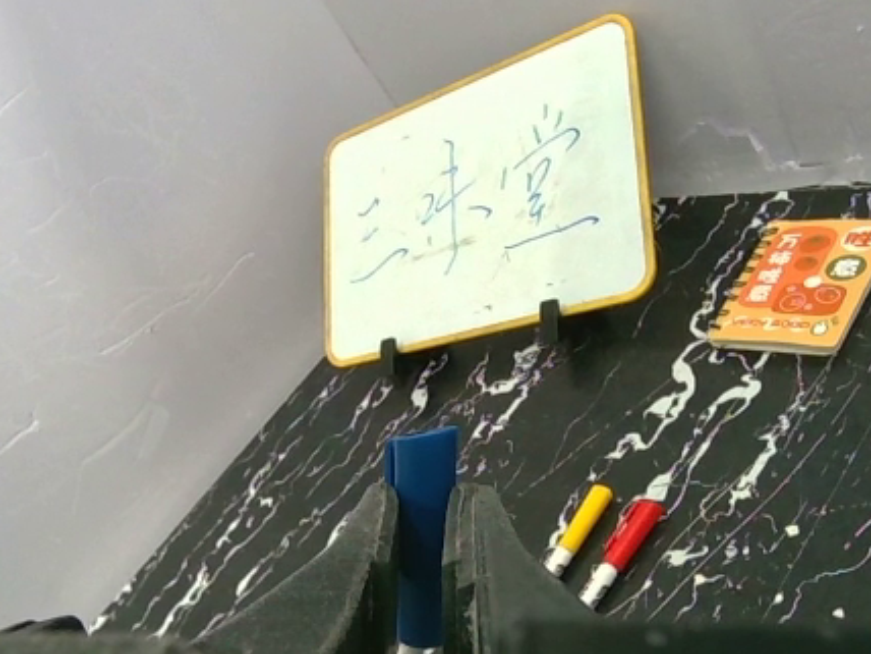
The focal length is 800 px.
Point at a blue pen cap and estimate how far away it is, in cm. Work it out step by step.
Position in the image: (418, 461)
Edges: (421, 432), (421, 646)
Size in pixels = 646 − 432 = 214 px
Physical size ≈ 4.1 cm
Depth = focal length × physical size ÷ size in pixels = 800 × 4.1 ÷ 214 = 15.3 cm
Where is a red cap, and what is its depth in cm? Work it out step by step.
Position in the image: (640, 518)
Edges: (607, 563), (652, 500)
Size in pixels = √((652 − 607)² + (563 − 500)²) = 77 px
Physical size ≈ 4.1 cm
Depth = focal length × physical size ÷ size in pixels = 800 × 4.1 ÷ 77 = 42.6 cm
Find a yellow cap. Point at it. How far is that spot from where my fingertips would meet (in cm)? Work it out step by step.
Where the fingertips would meet: pixel (431, 499), depth ≈ 14.9 cm
Yellow cap: pixel (599, 498), depth ≈ 44.2 cm
Ahead = object depth − fingertip depth = 44.2 − 14.9 = 29.3 cm
Right of the fingertips ≈ 7.6 cm
Down from the fingertips ≈ 3.2 cm
Distance = √(ahead² + right² + down²) = √(29.3² + 7.6² + 3.2²) = 30.4 cm
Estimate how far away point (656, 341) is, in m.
0.521
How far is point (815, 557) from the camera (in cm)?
36.0
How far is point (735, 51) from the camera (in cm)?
53.0
